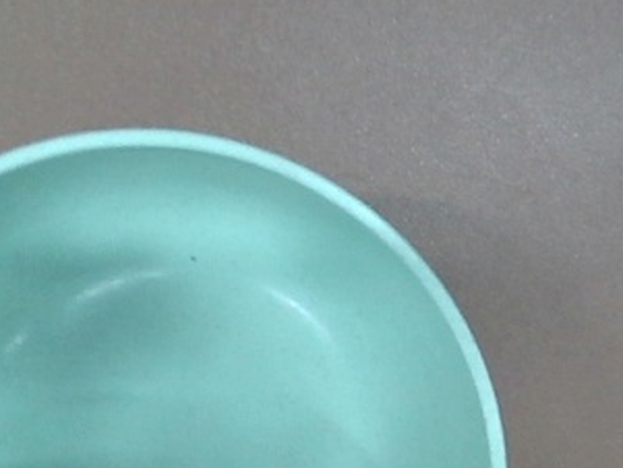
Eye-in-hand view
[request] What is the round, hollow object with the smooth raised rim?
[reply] A teal bowl
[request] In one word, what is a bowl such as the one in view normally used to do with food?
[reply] Hold
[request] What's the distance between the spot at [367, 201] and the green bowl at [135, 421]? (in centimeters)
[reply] ~7.5 cm
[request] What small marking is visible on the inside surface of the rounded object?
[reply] There is a tiny dark speck on the inside surface.
